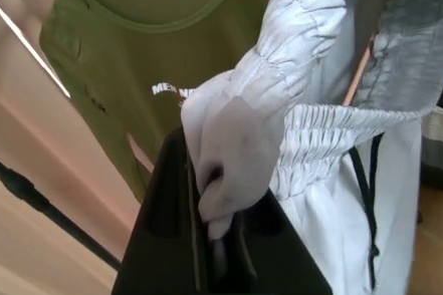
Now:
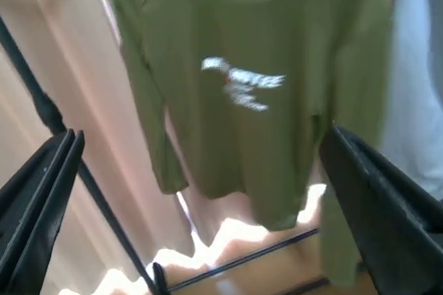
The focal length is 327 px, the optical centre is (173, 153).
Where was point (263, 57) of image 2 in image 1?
[204, 71]
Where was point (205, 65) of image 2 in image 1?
[155, 91]
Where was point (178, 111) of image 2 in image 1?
[144, 138]
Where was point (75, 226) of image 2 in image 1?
[83, 272]
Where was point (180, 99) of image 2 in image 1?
[142, 127]
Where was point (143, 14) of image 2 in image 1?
[81, 63]
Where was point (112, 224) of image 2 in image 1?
[117, 262]
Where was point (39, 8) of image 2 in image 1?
out of view
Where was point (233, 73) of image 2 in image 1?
[183, 92]
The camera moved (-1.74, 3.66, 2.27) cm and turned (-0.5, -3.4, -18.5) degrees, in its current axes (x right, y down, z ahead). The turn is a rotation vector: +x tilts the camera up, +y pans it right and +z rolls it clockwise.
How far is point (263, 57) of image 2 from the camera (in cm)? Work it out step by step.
In image 1: (204, 71)
Lens distortion: small
With the camera's turn undone = (204, 71) rotated by (0.5, 3.4, 18.5) degrees = (249, 85)
Parallax in y = 85 − 57 = 28 px
Pixels from centre = 85 − 153 = -68 px
Depth = (focal length × move down − pixels from centre × move ahead) ÷ parallax = (327 × 3.66 − (-68) × 2.27) ÷ 28 = (1196.82 − (-154.36)) ÷ 28 = 1351.18 ÷ 28 = 48.3 cm
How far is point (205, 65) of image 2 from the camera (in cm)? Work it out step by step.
In image 1: (155, 91)
Lens distortion: small
With the camera's turn undone = (155, 91) rotated by (0.5, 3.4, 18.5) degrees = (195, 89)
Parallax in y = 89 − 65 = 24 px
Pixels from centre = 89 − 153 = -64 px
Depth = (focal length × move down − pixels from centre × move ahead) ÷ parallax = (327 × 3.66 − (-64) × 2.27) ÷ 24 = (1196.82 − (-145.28)) ÷ 24 = 1342.1 ÷ 24 = 55.9 cm
